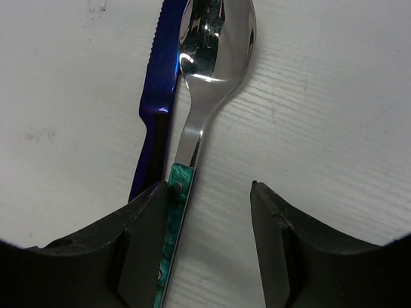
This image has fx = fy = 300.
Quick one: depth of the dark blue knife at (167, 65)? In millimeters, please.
Roughly 163 millimeters from the viewpoint.
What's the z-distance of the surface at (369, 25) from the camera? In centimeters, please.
It's about 14.5 centimeters away.
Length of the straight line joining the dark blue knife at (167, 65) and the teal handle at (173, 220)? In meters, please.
Roughly 0.084 meters.
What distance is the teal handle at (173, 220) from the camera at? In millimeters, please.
156 millimeters.
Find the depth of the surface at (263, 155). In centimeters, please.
Roughly 15.4 centimeters.
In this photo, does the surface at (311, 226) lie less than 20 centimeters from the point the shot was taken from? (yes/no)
yes
